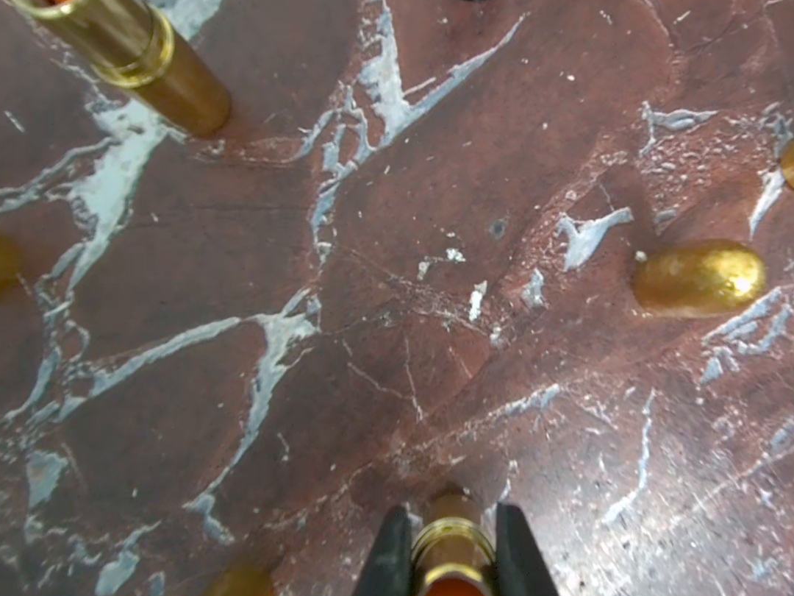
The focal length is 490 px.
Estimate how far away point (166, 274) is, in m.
0.14
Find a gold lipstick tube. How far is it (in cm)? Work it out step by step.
Position in the image: (132, 46)
Endpoints: (92, 66), (145, 3)
Size in the image = √((145 - 92)² + (66 - 3)²) = 82 px
True size ≈ 1.7 cm
Distance = focal length × true size / size in the image = 490 × 1.7 / 82 = 10.2 cm
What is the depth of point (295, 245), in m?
0.14
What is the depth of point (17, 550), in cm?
13.2
